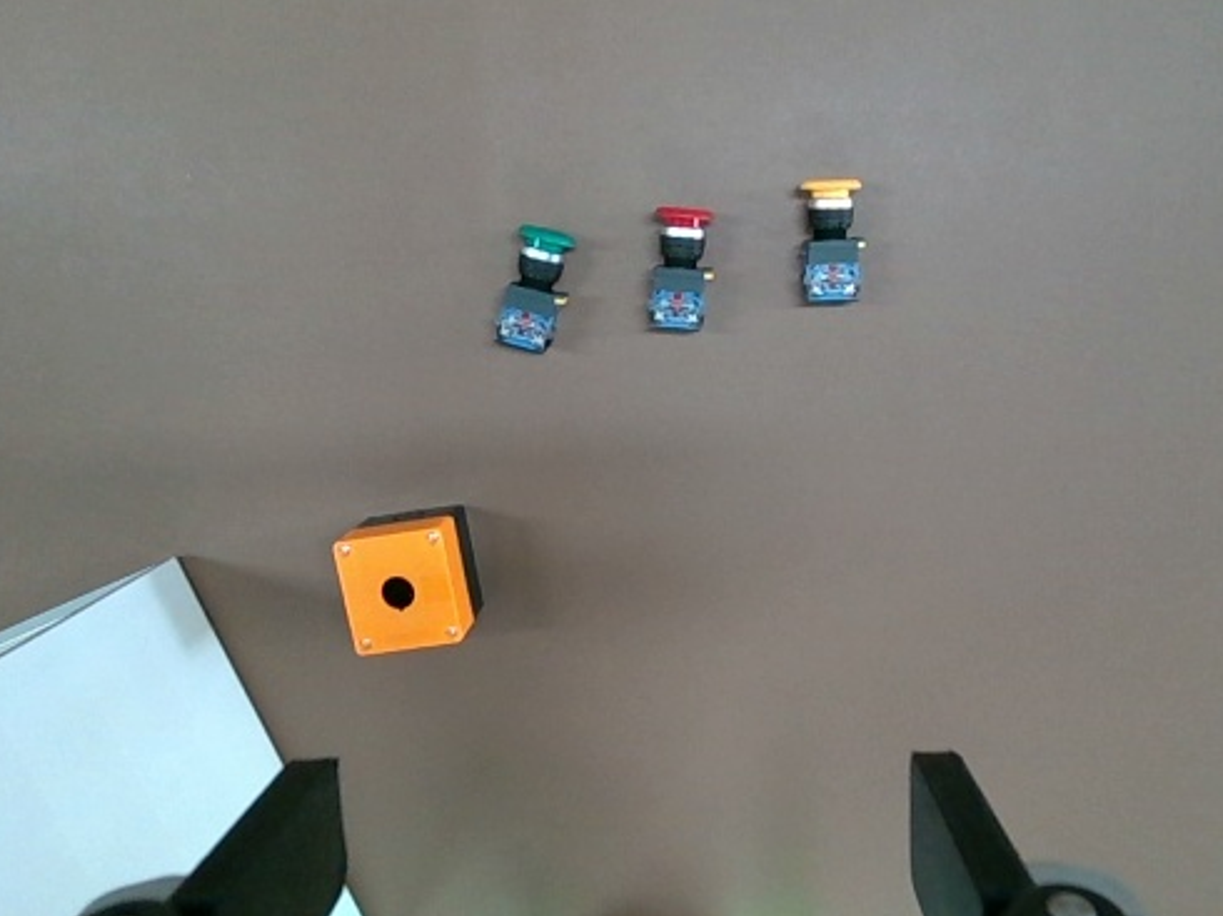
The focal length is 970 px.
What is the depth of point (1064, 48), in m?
0.618
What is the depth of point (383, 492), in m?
0.677
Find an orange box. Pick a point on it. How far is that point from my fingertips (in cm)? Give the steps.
Where the fingertips would meet: at (625, 772), depth ≈ 16.4 cm
Orange box: at (410, 577), depth ≈ 62.0 cm
Forward = object depth − fingertip depth = 62.0 − 16.4 = 45.6 cm
Right of the fingertips ≈ -16.8 cm
Down from the fingertips ≈ 4.1 cm
Straight-line distance = √(forward² + right² + down²) = √(45.6² + (-16.8)² + 4.1²) = 48.8 cm
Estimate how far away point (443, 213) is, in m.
0.643
